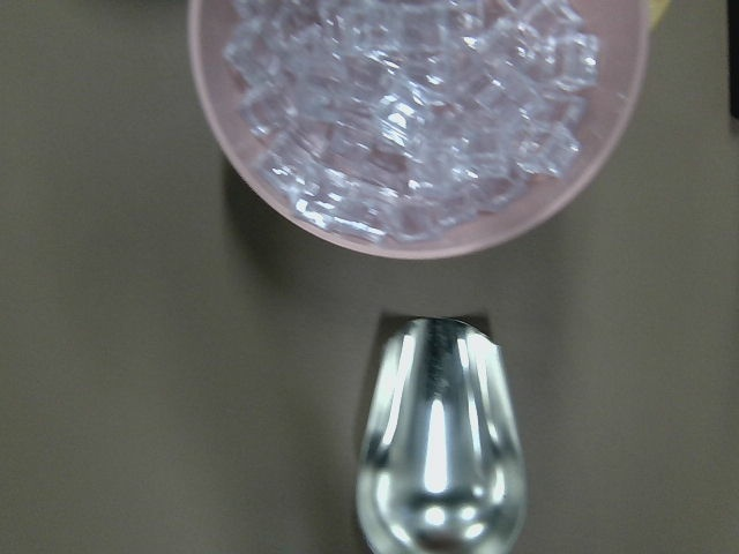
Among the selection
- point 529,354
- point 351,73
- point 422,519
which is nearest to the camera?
point 351,73

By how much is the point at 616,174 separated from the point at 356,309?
0.180 meters

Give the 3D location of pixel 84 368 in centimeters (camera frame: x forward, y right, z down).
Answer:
(34.0, -18.2, 6.0)

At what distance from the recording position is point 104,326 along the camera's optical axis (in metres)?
0.338

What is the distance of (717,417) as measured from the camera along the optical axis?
33.0 centimetres

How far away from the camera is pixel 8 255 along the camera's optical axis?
33.3 cm

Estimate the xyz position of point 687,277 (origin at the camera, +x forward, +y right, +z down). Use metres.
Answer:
(0.325, 0.193, 0.001)

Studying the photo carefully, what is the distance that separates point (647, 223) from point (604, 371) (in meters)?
0.093

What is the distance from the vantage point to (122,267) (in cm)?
33.4

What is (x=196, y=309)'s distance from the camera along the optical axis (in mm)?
337

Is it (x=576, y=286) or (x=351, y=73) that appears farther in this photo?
(x=576, y=286)

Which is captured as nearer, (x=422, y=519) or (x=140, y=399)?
(x=422, y=519)

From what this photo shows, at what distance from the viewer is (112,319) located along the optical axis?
13.29 inches

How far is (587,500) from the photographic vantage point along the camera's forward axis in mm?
333

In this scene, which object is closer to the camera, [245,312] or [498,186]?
[498,186]

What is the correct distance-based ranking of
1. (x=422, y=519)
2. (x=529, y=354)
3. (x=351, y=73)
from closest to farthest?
(x=351, y=73) → (x=422, y=519) → (x=529, y=354)

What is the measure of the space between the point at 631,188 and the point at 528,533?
227 mm

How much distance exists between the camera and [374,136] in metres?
0.263

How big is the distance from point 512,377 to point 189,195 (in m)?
0.230

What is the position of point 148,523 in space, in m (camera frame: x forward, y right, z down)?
(0.348, -0.145, 0.162)

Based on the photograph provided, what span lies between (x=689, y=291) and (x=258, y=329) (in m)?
0.268

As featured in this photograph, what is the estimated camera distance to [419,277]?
332 millimetres

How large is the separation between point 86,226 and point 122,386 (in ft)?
0.339
